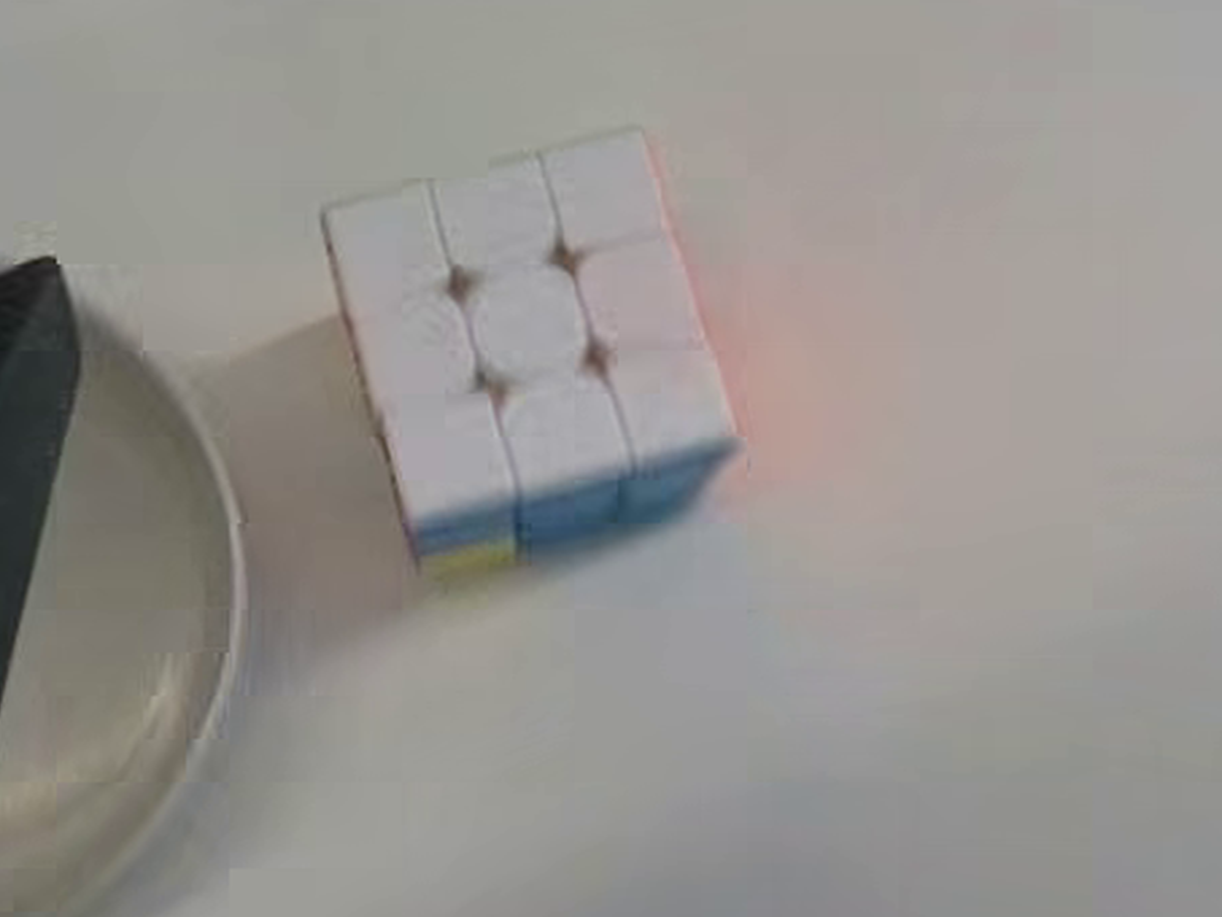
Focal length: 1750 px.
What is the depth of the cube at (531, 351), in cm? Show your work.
Real size ≈ 5.6 cm
Opposite edges: (369, 398), (695, 304)
Apparent size = √((695 - 369)² + (398 - 304)²) = 339 px
Distance from the camera = focal length · real size / apparent size = 1750 · 5.6 / 339 = 28.9 cm
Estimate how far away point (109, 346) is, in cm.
31.2
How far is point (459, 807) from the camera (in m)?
0.33
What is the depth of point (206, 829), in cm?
32.4
